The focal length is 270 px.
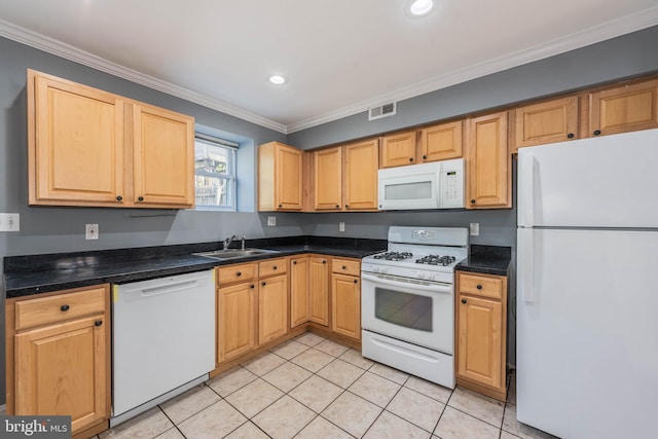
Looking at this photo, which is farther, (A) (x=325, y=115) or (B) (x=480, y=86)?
(A) (x=325, y=115)

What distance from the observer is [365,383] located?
2.15m

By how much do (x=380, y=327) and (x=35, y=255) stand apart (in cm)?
264

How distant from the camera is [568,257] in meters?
1.49

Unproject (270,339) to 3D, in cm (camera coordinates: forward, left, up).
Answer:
(264, 57, -119)

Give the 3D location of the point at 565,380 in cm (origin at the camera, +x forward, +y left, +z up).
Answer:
(151, -133, -91)

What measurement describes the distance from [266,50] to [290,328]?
256cm

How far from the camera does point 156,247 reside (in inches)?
94.7

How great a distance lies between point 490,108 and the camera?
2172mm

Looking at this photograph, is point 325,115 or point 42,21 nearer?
point 42,21

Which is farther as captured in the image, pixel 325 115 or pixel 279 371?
pixel 325 115

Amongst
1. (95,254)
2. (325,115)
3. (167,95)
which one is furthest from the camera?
(325,115)

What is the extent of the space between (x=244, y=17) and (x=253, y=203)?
1.95 m

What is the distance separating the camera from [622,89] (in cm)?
175

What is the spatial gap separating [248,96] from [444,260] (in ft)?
8.07

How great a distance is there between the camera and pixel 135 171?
6.64ft

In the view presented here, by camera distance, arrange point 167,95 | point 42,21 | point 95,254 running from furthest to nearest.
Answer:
1. point 167,95
2. point 95,254
3. point 42,21

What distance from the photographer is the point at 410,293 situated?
2232 mm

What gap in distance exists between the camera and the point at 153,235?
2398 mm

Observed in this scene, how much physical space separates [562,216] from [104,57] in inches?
129

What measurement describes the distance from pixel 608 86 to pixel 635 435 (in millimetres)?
2047

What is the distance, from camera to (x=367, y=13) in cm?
162

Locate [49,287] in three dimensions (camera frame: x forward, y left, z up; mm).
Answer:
(1427, 1485, -361)
